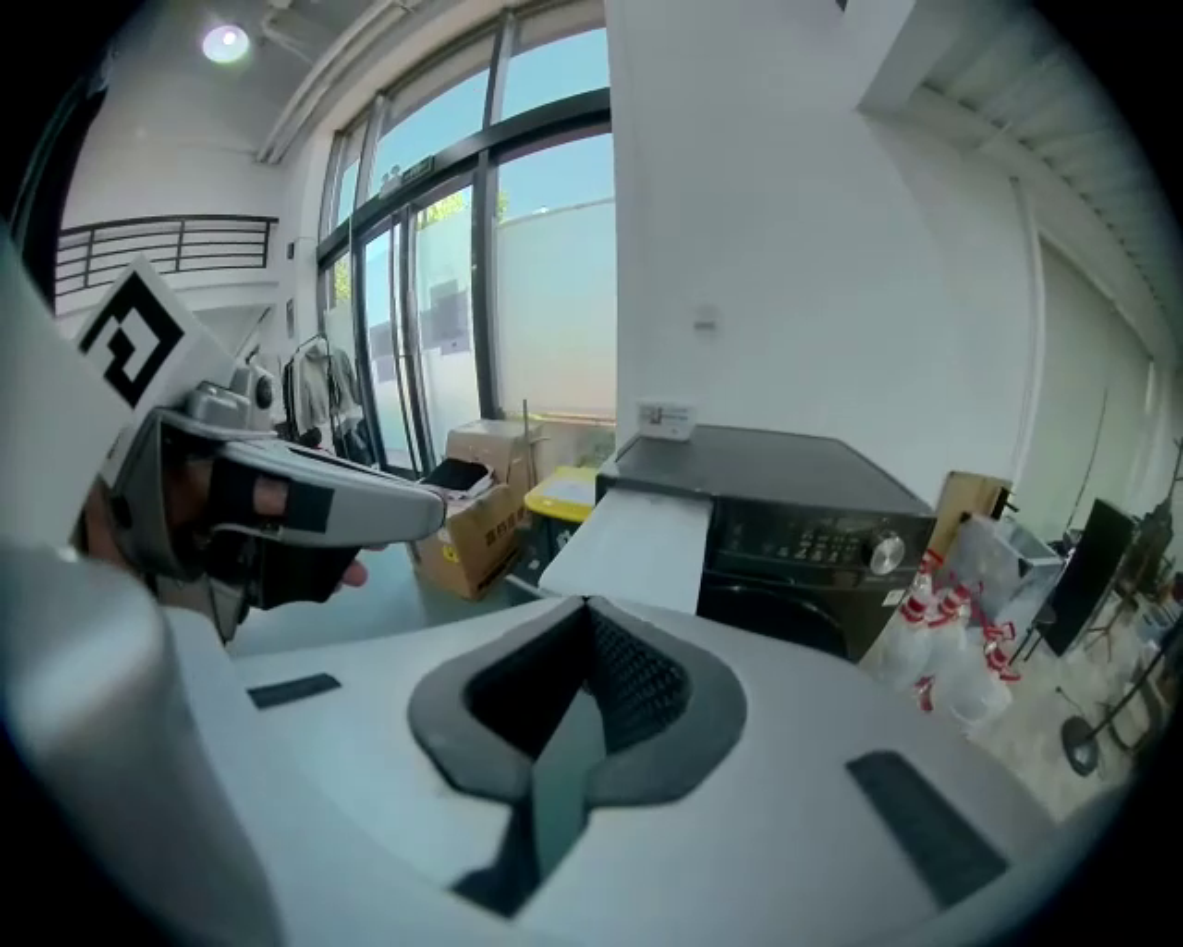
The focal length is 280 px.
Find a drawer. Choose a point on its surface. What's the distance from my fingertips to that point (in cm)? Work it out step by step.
Where the fingertips would meet: at (574, 594), depth ~ 10.7 cm
Drawer: at (640, 539), depth ~ 36.6 cm
Ahead = object depth - fingertip depth = 36.6 - 10.7 = 25.9 cm
Right of the fingertips ~ 7.3 cm
Down from the fingertips ~ 4.9 cm
Total distance = sqrt(ahead**2 + right**2 + down**2) = sqrt(25.9**2 + 7.3**2 + 4.9**2) = 27.4 cm
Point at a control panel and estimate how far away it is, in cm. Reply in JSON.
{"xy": [816, 539], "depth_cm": 34.1}
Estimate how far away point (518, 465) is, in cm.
135.7
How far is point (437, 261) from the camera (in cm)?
162.7
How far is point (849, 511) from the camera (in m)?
0.316
